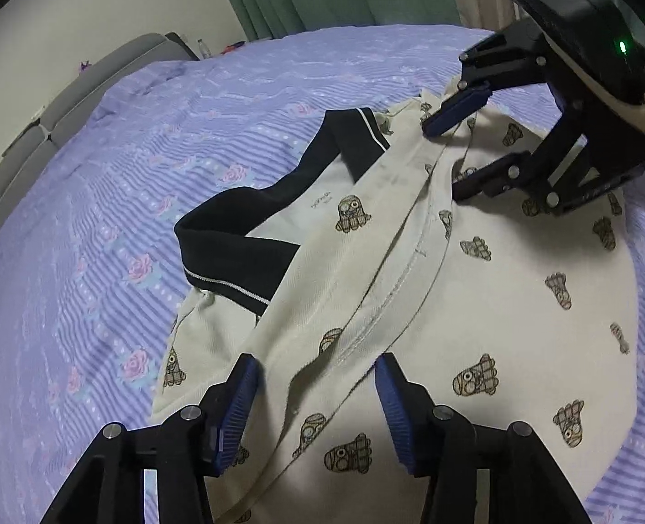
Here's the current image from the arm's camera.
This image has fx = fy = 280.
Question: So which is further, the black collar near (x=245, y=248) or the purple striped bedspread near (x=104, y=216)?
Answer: The purple striped bedspread.

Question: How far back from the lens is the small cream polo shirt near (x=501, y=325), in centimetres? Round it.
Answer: 11 centimetres, roughly.

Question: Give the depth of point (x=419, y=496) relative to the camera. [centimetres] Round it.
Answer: 8 centimetres or so.

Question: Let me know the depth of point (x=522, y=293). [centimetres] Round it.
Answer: About 12 centimetres.

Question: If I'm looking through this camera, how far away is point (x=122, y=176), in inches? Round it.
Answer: I'd estimate 12 inches.

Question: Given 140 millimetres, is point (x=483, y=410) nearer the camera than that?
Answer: Yep.

